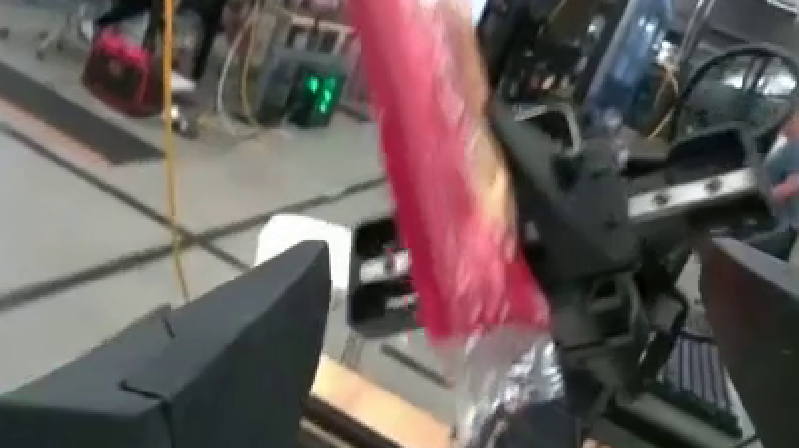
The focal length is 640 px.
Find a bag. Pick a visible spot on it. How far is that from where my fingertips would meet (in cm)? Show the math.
Where the fingertips would meet: at (520, 279), depth ≈ 11.0 cm
Bag: at (123, 72), depth ≈ 367.4 cm
Forward = object depth - fingertip depth = 367.4 - 11.0 = 356.4 cm
Right of the fingertips ≈ -195.0 cm
Down from the fingertips ≈ -56.3 cm
Total distance = √(forward² + right² + down²) = √(356.4² + (-195.0)² + (-56.3)²) = 410.1 cm
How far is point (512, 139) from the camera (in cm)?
21.3
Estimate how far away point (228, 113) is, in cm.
442.2
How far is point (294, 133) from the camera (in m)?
4.637
